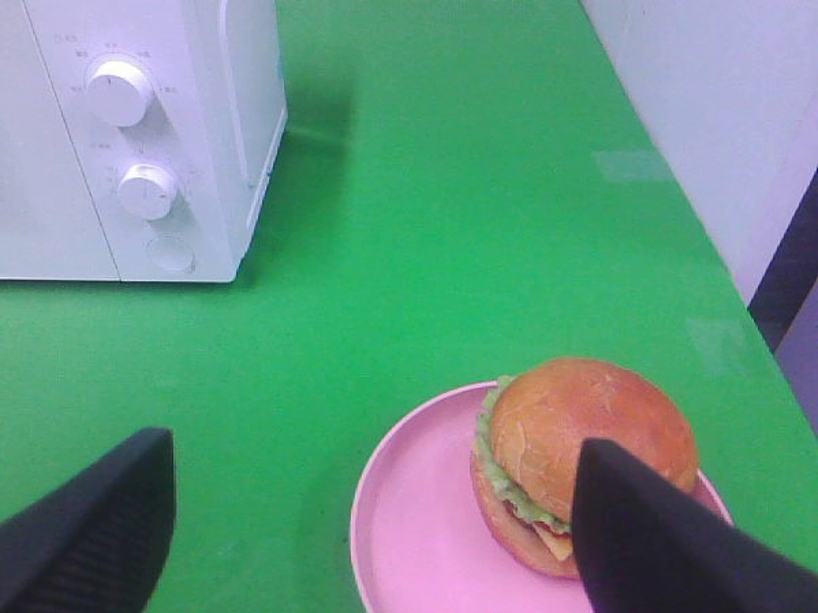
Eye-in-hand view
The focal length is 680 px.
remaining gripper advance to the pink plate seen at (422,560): 20.9cm
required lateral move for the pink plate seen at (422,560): right
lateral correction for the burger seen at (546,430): right
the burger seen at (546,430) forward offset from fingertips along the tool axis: 19.4cm
